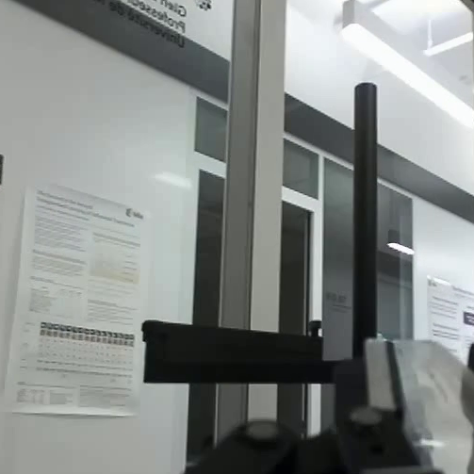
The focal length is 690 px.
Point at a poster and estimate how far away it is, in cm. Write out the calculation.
Position in the image: (77, 318)
Edges: (71, 414), (85, 194)
Size in pixels = √((85 - 71)² + (414 - 194)²) = 220 px
Real size ≈ 84.6 cm
Distance = focal length · real size / size in pixels = 690 · 84.6 / 220 = 265.3 cm
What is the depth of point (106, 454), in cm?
262.9
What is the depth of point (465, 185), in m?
4.479
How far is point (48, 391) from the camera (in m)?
2.506
